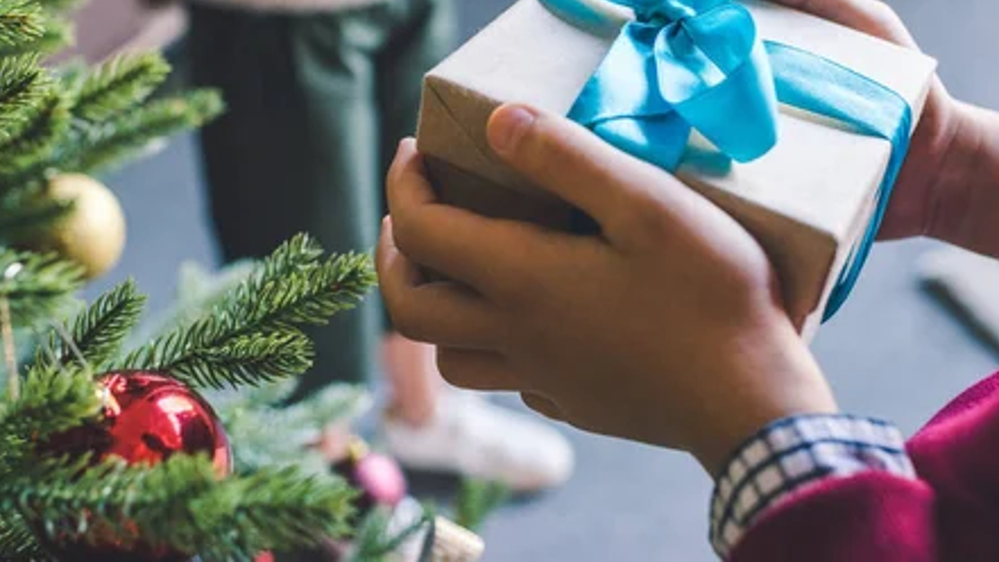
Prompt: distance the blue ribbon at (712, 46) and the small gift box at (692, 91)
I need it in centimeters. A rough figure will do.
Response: Straight line: 3 cm.

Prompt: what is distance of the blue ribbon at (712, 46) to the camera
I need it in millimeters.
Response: That's 608 mm.

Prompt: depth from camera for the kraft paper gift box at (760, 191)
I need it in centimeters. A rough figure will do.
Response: Its depth is about 57 cm.

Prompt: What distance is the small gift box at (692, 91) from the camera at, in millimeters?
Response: Depth: 586 mm.

